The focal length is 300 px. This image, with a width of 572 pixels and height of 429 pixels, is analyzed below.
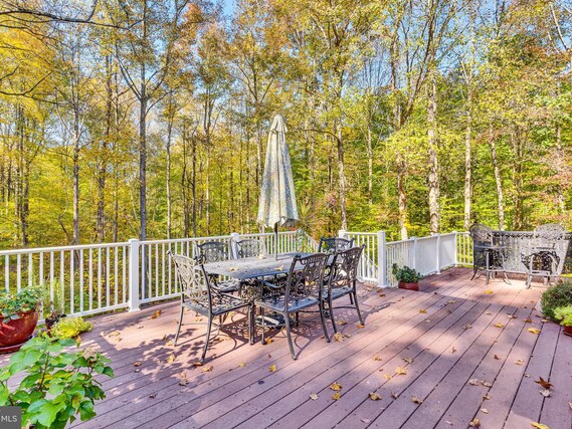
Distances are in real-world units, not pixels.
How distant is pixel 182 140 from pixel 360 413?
46.2 feet

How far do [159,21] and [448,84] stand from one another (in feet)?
33.7

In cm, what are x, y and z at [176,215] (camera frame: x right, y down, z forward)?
(-620, 6, 1652)

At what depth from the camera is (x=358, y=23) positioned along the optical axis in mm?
8073

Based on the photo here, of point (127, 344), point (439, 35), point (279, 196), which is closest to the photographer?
point (127, 344)

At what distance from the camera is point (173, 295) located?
455 cm

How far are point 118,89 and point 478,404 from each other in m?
11.2

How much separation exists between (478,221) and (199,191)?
1241 cm

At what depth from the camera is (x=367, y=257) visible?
6097mm

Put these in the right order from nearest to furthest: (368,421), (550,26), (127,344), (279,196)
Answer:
1. (368,421)
2. (127,344)
3. (279,196)
4. (550,26)

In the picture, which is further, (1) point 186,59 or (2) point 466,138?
(2) point 466,138

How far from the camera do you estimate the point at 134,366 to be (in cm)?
255

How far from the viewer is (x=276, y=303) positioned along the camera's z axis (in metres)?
3.04

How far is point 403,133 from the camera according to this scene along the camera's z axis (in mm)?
7598

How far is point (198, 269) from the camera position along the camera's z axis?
2952 mm

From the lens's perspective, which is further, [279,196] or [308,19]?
[308,19]

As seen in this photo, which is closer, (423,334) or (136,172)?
(423,334)

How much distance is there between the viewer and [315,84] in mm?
9125

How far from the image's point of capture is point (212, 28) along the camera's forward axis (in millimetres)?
9838

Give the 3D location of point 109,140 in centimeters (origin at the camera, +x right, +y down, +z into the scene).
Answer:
(-468, -196, 767)

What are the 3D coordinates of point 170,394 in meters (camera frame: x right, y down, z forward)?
(-0.85, 1.32, 2.15)

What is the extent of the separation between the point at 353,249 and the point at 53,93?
832cm

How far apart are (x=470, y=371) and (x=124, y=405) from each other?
2.73 metres
